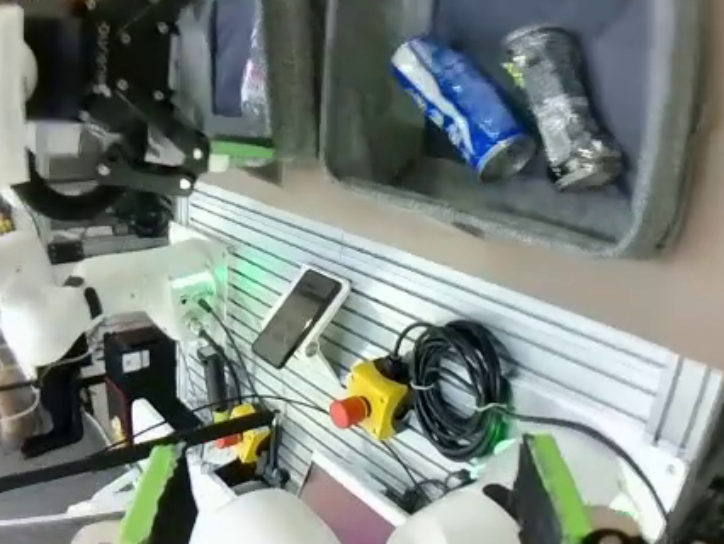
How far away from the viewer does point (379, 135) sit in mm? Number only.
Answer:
542
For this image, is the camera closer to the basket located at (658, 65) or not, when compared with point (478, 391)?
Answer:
Yes
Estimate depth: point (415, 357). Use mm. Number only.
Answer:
744
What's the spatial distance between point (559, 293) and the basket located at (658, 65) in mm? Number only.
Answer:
210
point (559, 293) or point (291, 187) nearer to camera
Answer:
point (559, 293)
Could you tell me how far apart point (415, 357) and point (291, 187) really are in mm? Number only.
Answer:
254
